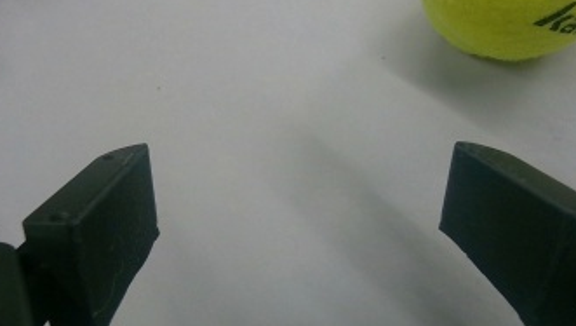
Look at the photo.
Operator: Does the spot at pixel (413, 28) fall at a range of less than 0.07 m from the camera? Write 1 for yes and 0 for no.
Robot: 0
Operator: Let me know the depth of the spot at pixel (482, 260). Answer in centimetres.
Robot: 8.7 cm
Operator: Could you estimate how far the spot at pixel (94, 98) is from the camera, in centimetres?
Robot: 20.6 cm
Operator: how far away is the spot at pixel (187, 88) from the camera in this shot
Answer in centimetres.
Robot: 19.0 cm
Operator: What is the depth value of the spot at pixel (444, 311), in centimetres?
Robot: 12.2 cm
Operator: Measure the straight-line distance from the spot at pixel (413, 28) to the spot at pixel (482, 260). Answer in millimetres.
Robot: 115 mm
